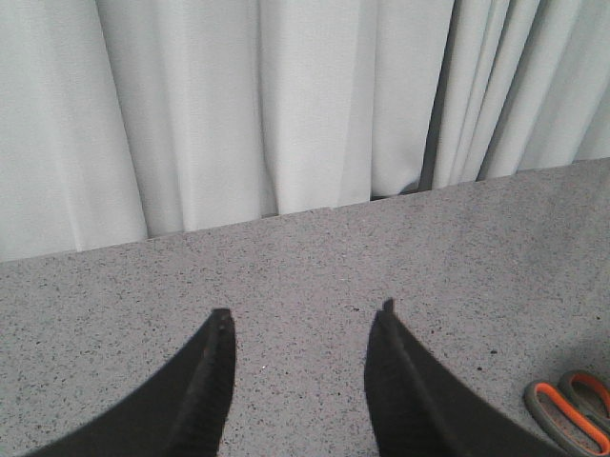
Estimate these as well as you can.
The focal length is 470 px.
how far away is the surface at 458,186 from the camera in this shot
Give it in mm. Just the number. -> 671
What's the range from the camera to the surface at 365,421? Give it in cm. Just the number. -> 36.6
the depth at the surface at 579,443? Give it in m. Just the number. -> 0.367
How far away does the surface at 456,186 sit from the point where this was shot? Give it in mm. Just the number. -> 671
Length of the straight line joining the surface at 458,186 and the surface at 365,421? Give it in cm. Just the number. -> 40.2
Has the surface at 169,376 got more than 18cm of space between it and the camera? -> no
